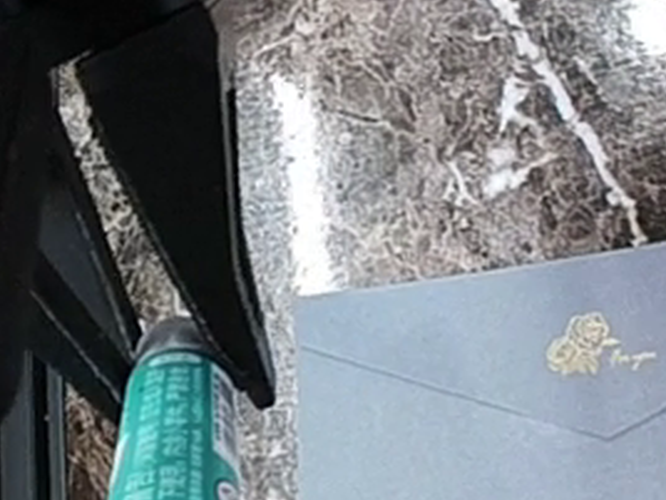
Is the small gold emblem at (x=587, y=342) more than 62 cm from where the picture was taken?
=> nope
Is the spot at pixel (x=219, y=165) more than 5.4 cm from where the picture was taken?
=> yep
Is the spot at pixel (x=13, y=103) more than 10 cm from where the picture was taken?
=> nope
